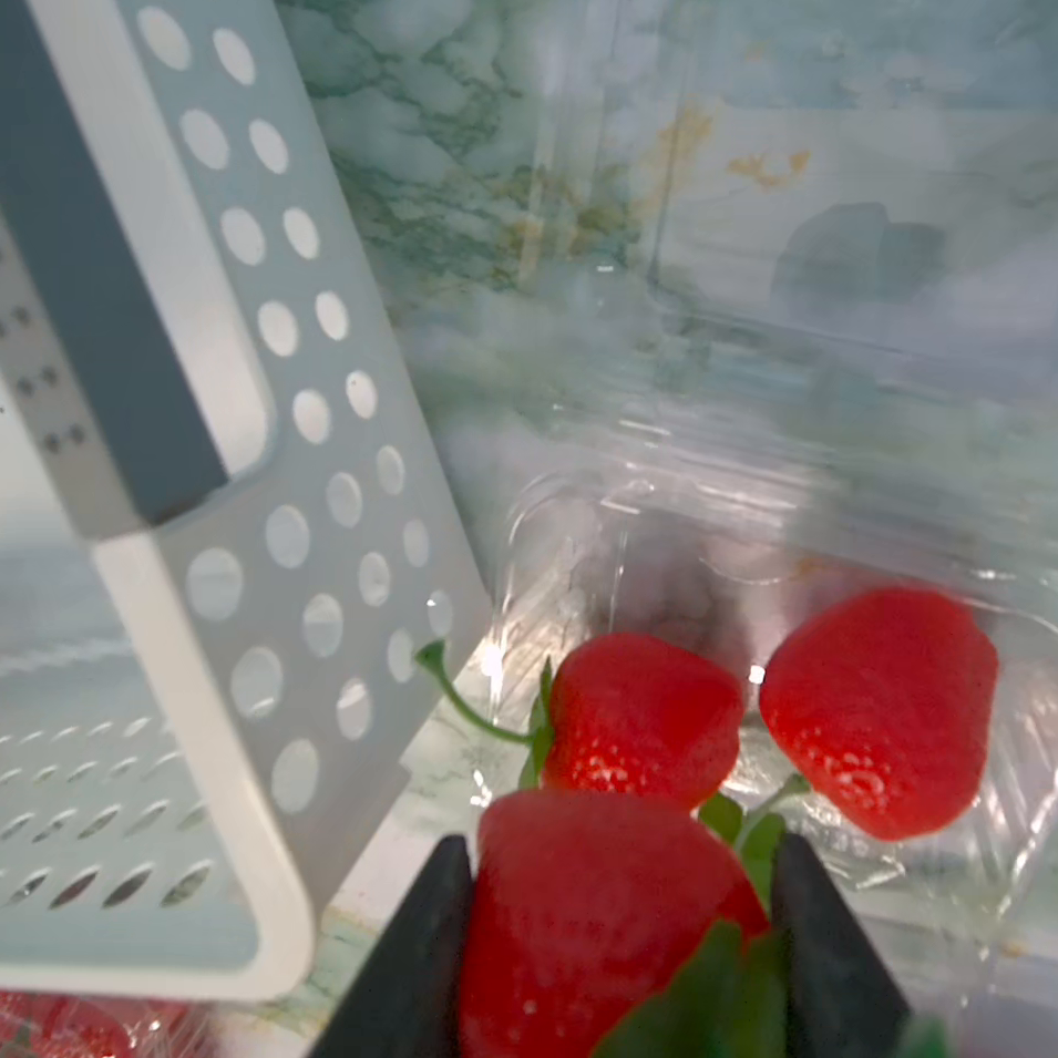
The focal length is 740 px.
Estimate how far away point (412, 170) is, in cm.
15.1
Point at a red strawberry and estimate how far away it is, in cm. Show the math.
Location: (884, 675)
Edges: (810, 779), (983, 633)
Apparent span = sqrt((983 - 810)^2 + (779 - 633)^2) = 226 px
True span: about 3.9 cm
Distance from the camera = focal length * true span / apparent span = 740 * 3.9 / 226 = 12.8 cm
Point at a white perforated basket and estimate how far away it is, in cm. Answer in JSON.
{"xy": [102, 481], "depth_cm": 8.4}
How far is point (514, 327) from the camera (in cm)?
15.4
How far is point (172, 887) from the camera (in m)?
0.121
